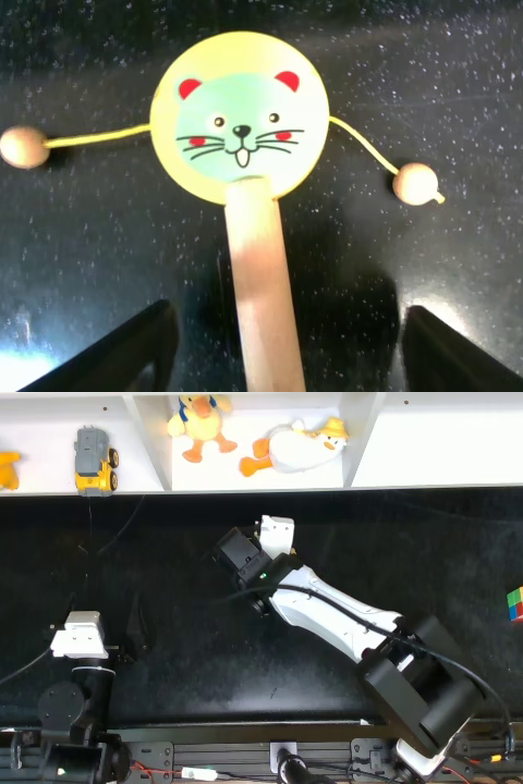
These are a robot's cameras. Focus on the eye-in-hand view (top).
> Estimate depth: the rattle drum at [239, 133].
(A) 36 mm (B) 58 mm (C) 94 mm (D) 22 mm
(C)
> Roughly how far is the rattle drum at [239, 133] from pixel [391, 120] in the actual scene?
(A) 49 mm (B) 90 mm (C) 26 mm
(A)
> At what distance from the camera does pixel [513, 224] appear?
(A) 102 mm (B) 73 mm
(A)
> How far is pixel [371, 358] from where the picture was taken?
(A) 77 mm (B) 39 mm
(A)
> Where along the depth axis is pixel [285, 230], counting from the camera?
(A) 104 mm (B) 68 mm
(A)
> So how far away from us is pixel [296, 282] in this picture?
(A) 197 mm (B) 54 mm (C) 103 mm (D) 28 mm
(C)
